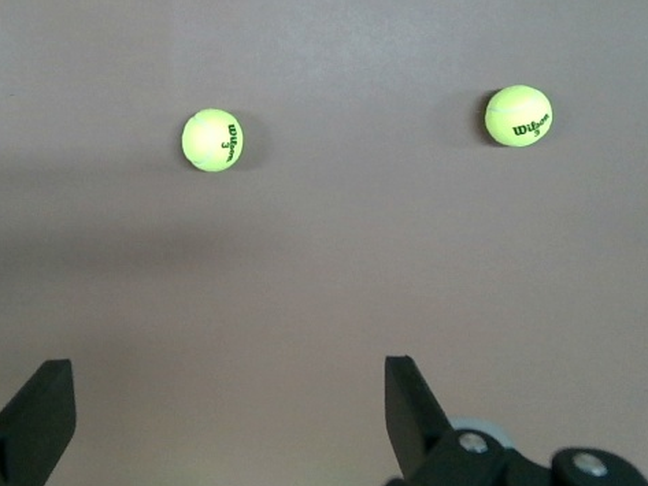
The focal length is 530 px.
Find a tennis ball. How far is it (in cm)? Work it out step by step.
Position in the image: (211, 134)
Endpoints: (213, 108), (213, 171)
Size in pixels = 171 - 108 = 63 px
Real size: about 6.8 cm
Depth = focal length * real size / size in pixels = 530 * 6.8 / 63 = 57.2 cm
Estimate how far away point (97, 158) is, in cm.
62.2
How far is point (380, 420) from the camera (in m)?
0.678
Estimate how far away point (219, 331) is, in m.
0.657
